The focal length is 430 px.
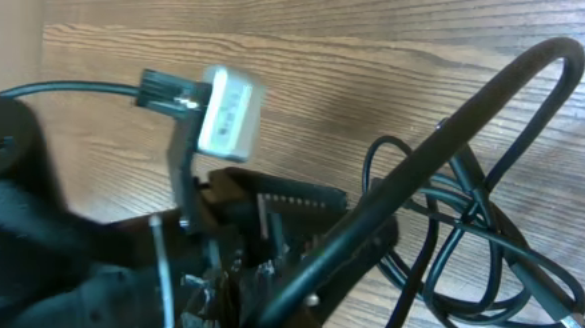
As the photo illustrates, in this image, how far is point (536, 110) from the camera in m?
0.285

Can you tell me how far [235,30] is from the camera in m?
0.439

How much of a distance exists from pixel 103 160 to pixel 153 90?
45.3 centimetres

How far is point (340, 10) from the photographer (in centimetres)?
36.4

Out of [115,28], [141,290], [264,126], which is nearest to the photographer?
[141,290]

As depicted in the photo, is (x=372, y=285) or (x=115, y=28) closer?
(x=372, y=285)

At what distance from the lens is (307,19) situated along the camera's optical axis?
0.384 metres

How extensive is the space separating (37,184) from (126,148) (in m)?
0.463

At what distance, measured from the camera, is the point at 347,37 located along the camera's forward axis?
1.187 feet

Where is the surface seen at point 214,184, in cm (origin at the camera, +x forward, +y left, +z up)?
(23.3, 4.3, -1.1)

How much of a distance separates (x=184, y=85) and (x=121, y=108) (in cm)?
41.1

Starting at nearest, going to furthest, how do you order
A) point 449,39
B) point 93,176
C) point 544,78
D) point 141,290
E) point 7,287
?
point 7,287 → point 141,290 → point 544,78 → point 449,39 → point 93,176

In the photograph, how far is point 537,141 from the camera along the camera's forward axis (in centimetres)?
28.6

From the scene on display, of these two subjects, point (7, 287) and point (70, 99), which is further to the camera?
point (70, 99)

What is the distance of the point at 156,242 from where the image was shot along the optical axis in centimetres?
19.8

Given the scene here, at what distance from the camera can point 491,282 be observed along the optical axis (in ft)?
0.970

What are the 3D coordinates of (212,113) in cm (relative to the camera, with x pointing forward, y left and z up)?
(19.3, 3.6, 2.3)

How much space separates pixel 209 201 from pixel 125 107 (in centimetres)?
41.9

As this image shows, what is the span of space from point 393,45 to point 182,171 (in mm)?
213

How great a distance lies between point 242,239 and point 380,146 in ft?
0.618

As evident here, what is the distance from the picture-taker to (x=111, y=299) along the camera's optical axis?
0.615ft

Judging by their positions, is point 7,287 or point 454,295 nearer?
point 7,287

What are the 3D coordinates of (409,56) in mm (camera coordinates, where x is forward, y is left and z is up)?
(332, -88, 82)
